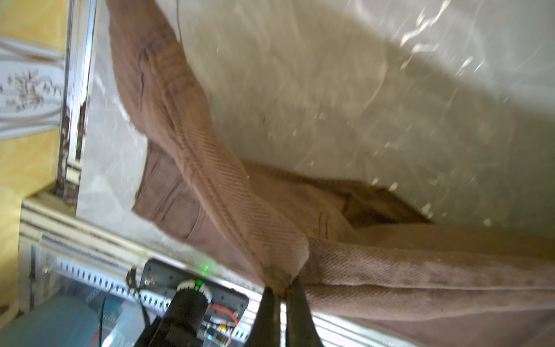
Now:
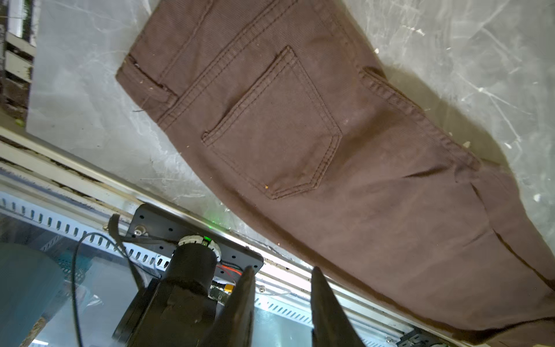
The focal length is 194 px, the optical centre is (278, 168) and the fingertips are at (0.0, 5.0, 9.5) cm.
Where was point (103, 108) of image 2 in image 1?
[121, 195]
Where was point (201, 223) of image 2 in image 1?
[193, 270]
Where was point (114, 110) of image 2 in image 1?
[127, 196]
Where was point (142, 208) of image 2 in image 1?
[150, 262]
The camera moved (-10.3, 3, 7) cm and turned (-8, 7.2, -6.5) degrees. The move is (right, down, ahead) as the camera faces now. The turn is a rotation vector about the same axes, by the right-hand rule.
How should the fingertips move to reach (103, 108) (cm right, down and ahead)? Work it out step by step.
Same point in image 1: (121, 195)
Lens distortion: small, but non-square pixels can throw off triangulation
Depth ≈ 21.4 cm
Right of the camera ≈ -19.4 cm
Down from the camera ≈ -6.3 cm
Offset = (right, down, depth) - fingertips = (-19.4, -6.3, 21.4) - (0.0, 5.0, 9.5) = (-19.4, -11.3, 11.9) cm
Would closing now pinch that exact spot? no
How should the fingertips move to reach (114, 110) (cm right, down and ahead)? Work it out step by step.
Same point in image 1: (127, 196)
Lens distortion: small, but non-square pixels can throw off triangulation
Depth ≈ 21.5 cm
Right of the camera ≈ -18.2 cm
Down from the camera ≈ -6.1 cm
Offset = (right, down, depth) - fingertips = (-18.2, -6.1, 21.5) - (0.0, 5.0, 9.5) = (-18.2, -11.1, 12.0) cm
Would closing now pinch that exact spot? no
